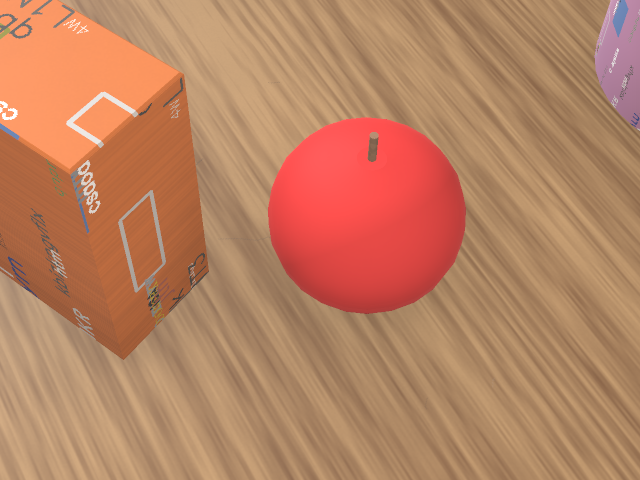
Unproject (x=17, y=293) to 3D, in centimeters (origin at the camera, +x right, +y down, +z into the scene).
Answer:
(-9.7, 1.7, 33.4)

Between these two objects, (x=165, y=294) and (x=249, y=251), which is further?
(x=249, y=251)

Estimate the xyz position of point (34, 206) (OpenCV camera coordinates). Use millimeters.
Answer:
(-75, -9, 275)

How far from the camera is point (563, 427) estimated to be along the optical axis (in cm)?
31.1

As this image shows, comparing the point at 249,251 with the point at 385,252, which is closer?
the point at 385,252

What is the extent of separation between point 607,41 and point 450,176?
0.106m

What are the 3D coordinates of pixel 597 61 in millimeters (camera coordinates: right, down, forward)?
(102, -66, 385)

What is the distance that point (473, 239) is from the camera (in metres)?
0.349

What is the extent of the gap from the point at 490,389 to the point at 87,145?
145 mm

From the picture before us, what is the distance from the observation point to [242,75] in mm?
390

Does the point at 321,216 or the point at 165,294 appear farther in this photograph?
the point at 165,294

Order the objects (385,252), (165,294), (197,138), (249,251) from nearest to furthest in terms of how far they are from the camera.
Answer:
(385,252) → (165,294) → (249,251) → (197,138)

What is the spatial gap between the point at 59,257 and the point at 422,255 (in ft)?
0.334

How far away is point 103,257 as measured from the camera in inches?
10.92

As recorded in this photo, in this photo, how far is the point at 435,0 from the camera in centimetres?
41.5

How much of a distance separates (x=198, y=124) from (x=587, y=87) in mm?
145

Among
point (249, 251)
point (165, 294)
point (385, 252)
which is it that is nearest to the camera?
point (385, 252)

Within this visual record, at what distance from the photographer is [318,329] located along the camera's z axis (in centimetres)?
32.9

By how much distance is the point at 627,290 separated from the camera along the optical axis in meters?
0.339

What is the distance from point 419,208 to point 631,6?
0.381 feet

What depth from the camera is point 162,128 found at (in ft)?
0.880

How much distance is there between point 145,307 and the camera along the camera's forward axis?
1.030 feet

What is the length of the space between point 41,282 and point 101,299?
0.113ft
